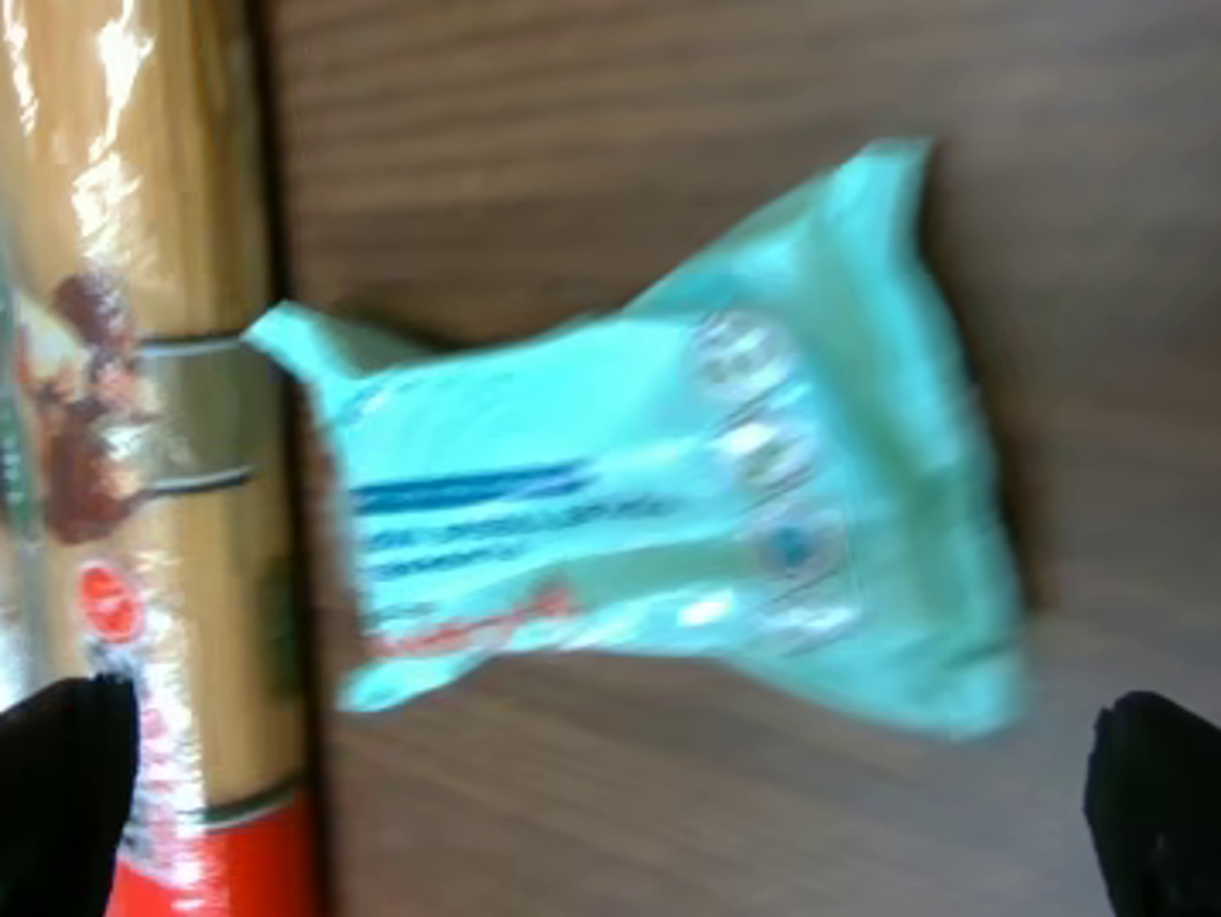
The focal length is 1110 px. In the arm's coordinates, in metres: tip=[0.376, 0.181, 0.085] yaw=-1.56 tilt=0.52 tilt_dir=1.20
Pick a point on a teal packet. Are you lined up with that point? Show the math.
Teal packet: pixel (672, 480)
Spot straight below the gripper: (852, 479)
Gap right in the image ≈ -0.026 m
Gap up in the image ≈ -0.004 m
Image right, in the arm's axes = (cos(yaw), sin(yaw)) = (cos(-1.56), sin(-1.56)) = (0.011, -1.000)
Image up, in the arm's axes = (-sin(yaw), cos(yaw)) = (1.000, 0.011)
Move = gap right × image right + gap up × image up = -0.026 × (0.011, -1.000) + (-0.004) × (1.000, 0.011) = (-0.004, 0.026) m
Goal = tip + move = (0.376, 0.181) + (-0.004, 0.026) = (0.372, 0.207) m
Length of the move = √((-0.004)² + 0.026²) = 0.026 m
Lined up (within 0.02 m)? 0.026 ≥ 0.02, so no
